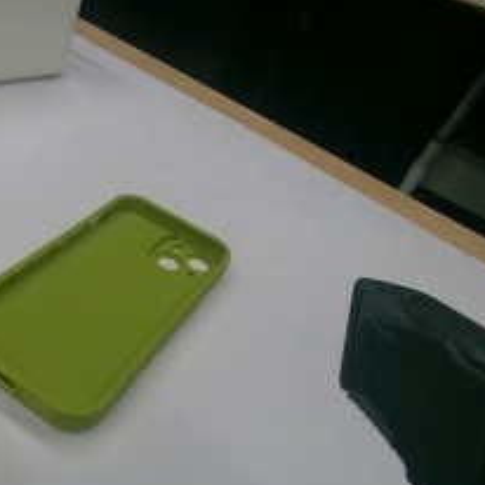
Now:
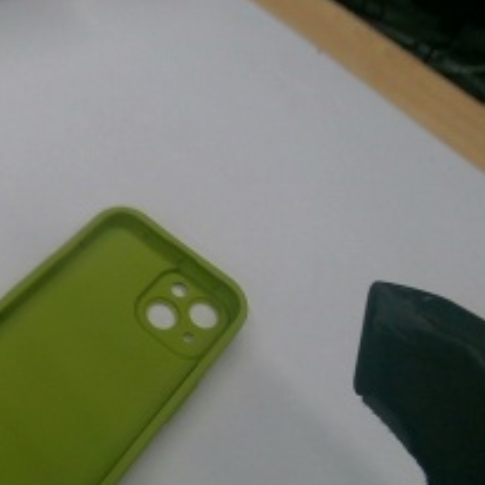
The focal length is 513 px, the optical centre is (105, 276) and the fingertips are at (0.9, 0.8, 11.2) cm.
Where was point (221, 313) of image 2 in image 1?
[211, 262]
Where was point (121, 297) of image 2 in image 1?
[134, 252]
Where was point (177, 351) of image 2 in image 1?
[182, 285]
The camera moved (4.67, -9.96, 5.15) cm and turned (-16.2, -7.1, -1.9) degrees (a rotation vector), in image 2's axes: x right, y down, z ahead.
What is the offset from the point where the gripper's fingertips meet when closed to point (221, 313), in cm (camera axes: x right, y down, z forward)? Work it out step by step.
Same point in image 1: (211, 262)
Lens distortion: small
With the camera's turn undone = (211, 262) rotated by (16.2, 7.1, 1.9) degrees = (290, 113)
Shift in y = 113 - 313 = -200 px
Pixels from centre = 113 - 276 = -163 px
Depth = (focal length · move down - pixels from centre · move ahead) / shift = (513 · (-9.96) - (-163) · 5.15) / (-200) = (-5109.48 - (-839.45)) / (-200) = -4270.03 / (-200) = 21.4 cm
Right of the camera = (x - centre x) · depth / focal length = (221 - 105) · 21.4 / 513 = 4.8 cm
Down from the camera = (y - centre y) · depth / focal length = (313 - 276) · 21.4 / 513 = 1.5 cm
Offset = (right, down, depth) - fingertips = (4.8, 1.5, 21.4) - (0.9, 0.8, 11.2) = (3.9, 0.7, 10.2) cm
Would the fingertips close on that exact spot? no
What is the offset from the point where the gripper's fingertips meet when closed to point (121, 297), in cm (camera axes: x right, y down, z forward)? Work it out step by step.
Same point in image 1: (134, 252)
Lens distortion: small
With the camera's turn undone = (134, 252) rotated by (16.2, 7.1, 1.9) degrees = (206, 101)
Shift in y = 101 - 297 = -196 px
Pixels from centre = 101 - 276 = -175 px
Depth = (focal length · move down - pixels from centre · move ahead) / shift = (513 · (-9.96) - (-175) · 5.15) / (-196) = (-5109.48 - (-901.25)) / (-196) = -4208.23 / (-196) = 21.5 cm
Right of the camera = (x - centre x) · depth / focal length = (121 - 105) · 21.5 / 513 = 0.7 cm
Down from the camera = (y - centre y) · depth / focal length = (297 - 276) · 21.5 / 513 = 0.9 cm
Offset = (right, down, depth) - fingertips = (0.7, 0.9, 21.5) - (0.9, 0.8, 11.2) = (-0.2, 0.1, 10.3) cm
Would the fingertips close on that exact spot? no
